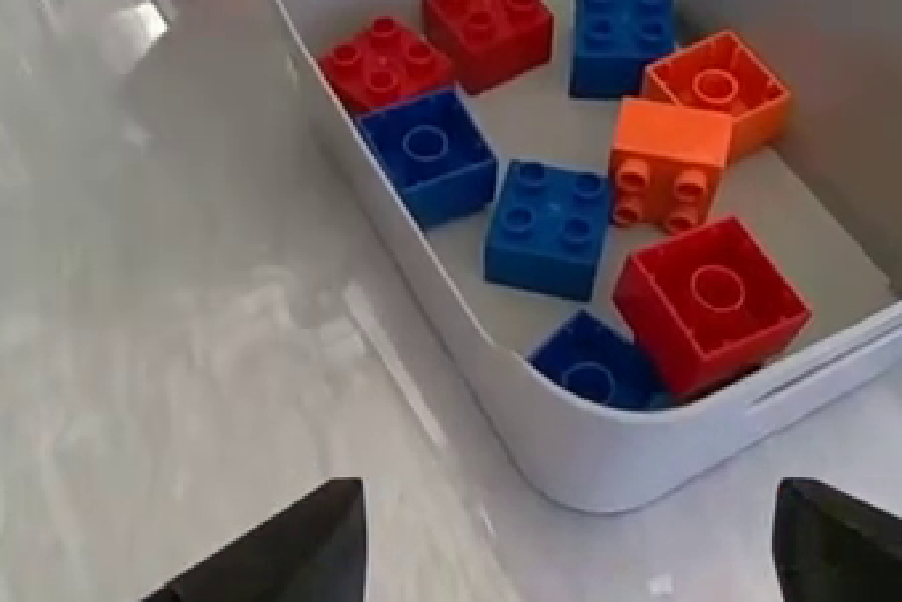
[request] If a robot wrongly reported which side of the red block at pixel x=484, y=9 the orange block at pixel x=672, y=139 is on, what did it report, left or right?
[reply] Left.
[request] Where should a text box go to avoid covering the orange block at pixel x=672, y=139, right or left?
[reply] Left.
